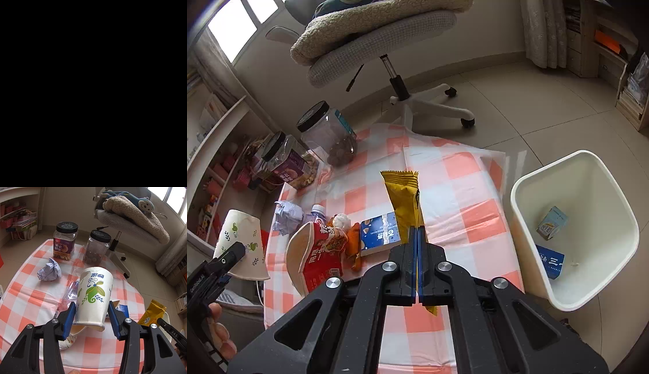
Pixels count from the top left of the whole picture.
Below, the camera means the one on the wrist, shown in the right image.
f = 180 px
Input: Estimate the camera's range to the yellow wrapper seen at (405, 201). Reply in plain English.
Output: I'd estimate 5.0 in.
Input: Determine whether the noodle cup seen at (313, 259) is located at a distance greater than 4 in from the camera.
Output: yes
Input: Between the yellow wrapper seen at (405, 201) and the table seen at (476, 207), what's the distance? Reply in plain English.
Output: I get 6.2 in.
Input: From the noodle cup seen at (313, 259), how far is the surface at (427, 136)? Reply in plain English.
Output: It comes to 14.4 in.
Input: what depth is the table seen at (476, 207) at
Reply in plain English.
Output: The table seen at (476, 207) sits about 9.9 in away.
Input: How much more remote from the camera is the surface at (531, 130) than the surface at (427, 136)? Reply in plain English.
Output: The gap is 6.4 in.
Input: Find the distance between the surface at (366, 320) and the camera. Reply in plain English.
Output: Depth: 1.8 in.
